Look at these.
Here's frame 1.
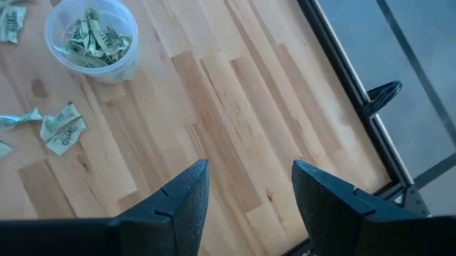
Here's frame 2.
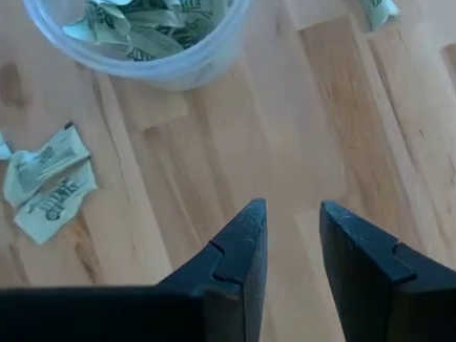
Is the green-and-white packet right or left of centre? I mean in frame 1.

left

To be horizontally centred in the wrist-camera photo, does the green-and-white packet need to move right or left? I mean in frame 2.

right

